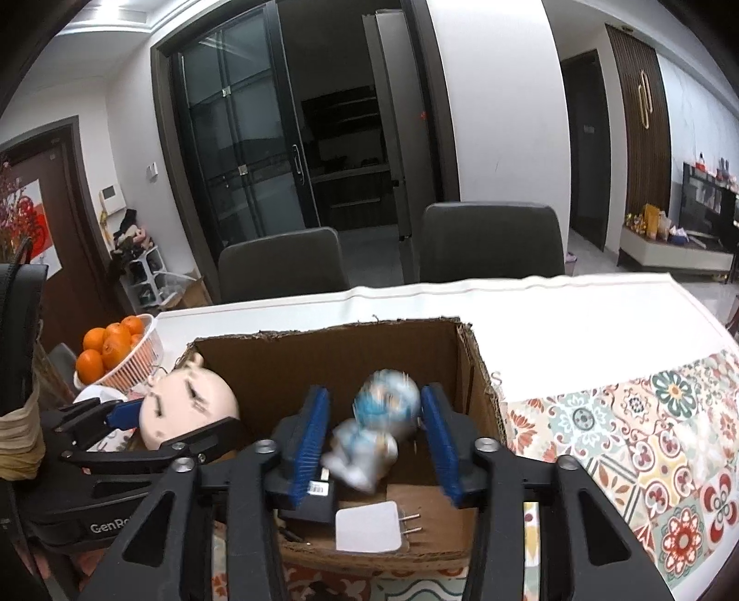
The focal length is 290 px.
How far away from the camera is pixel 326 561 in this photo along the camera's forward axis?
84 mm

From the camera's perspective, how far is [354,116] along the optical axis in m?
2.621

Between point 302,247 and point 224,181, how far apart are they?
1.160 metres

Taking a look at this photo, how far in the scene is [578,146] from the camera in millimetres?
2092

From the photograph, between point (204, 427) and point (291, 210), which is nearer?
point (204, 427)

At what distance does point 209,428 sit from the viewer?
0.390 feet

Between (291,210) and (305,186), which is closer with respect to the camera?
(305,186)

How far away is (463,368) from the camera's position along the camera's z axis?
0.609ft

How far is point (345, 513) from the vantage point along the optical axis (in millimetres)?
193

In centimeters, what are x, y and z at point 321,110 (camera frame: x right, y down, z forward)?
(-60.3, -237.7, 259.0)

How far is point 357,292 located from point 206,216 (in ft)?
4.730

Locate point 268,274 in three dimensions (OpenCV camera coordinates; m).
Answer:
(-0.257, -0.107, 0.655)

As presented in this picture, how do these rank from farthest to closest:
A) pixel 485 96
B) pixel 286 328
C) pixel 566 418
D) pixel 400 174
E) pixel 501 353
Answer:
pixel 400 174
pixel 485 96
pixel 286 328
pixel 501 353
pixel 566 418

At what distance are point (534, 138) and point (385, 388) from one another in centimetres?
139.4

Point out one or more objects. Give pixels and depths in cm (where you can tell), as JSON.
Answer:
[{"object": "black charger", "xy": [309, 499]}, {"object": "brown cardboard box", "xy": [323, 342], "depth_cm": 20.7}, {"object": "white plug adapter", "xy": [369, 527], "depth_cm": 17.8}, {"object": "blue-and-white masked figurine", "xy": [374, 430], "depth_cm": 10.5}]

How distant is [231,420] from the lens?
134 mm

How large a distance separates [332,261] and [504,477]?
593 millimetres

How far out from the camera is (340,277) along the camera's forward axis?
62.0 cm
